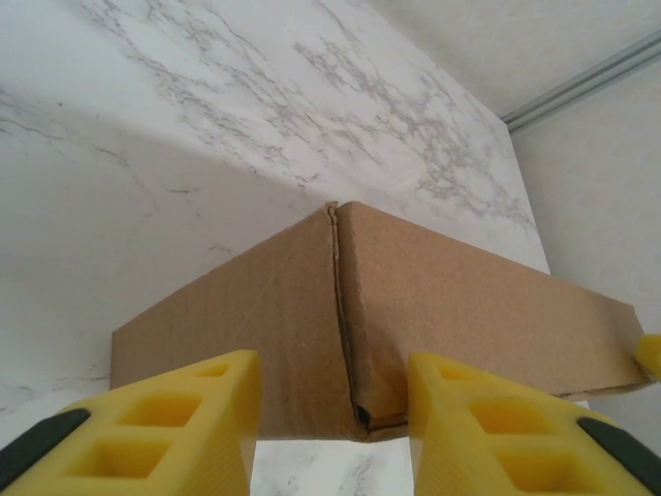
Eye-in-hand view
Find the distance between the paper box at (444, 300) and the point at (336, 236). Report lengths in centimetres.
Straight line: 4.0 centimetres.
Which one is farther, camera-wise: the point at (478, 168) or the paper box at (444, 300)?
That's the point at (478, 168).
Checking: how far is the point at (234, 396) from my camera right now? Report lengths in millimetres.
About 74 millimetres from the camera.
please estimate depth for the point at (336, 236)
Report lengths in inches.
Estimated at 3.9 inches.
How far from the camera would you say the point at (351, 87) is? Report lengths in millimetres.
I'd estimate 434 millimetres.
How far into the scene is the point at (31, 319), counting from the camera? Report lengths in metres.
Somewhere near 0.177 metres.
